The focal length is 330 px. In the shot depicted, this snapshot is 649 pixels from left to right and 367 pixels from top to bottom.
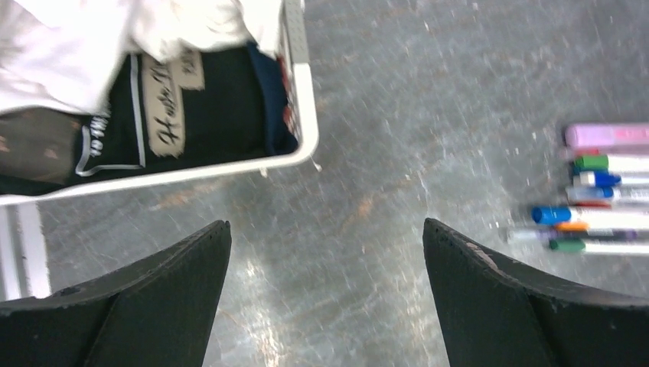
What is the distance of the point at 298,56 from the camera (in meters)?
0.219

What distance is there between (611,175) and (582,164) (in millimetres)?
29

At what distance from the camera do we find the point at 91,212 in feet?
0.888

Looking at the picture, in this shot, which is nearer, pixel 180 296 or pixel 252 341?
pixel 180 296

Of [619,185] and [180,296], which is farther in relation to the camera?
[619,185]

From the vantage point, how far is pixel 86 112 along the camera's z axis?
199 millimetres

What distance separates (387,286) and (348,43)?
0.753 feet

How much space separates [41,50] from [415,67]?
28.4 centimetres

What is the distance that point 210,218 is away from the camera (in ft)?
0.933

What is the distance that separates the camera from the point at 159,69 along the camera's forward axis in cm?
21.3

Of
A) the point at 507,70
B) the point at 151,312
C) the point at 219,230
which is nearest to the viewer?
the point at 151,312

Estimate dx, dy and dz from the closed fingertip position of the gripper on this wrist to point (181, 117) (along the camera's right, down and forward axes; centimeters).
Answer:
(-9.5, -6.3, 6.6)

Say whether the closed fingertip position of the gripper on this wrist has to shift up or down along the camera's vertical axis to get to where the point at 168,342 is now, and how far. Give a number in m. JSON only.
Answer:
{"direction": "down", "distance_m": 0.026}

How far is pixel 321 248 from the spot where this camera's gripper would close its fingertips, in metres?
0.152

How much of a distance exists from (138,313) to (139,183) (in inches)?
5.74

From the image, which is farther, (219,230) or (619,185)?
(619,185)

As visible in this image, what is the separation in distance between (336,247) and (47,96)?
0.750ft

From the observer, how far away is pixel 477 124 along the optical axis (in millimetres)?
327

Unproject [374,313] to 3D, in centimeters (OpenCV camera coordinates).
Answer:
(4.1, 11.7, 30.0)

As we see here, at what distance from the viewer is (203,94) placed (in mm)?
220

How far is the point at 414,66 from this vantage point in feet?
1.053

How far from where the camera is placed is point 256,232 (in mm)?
289

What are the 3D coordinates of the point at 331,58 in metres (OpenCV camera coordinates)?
(0.002, -0.118, 0.309)

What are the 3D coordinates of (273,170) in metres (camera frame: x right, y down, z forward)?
(-0.050, -0.012, 0.295)

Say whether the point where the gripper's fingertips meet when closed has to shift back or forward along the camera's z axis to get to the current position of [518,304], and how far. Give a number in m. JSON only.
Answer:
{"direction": "back", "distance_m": 0.076}

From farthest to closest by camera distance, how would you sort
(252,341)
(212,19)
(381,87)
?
(381,87) → (252,341) → (212,19)

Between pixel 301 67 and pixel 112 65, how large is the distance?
109 mm
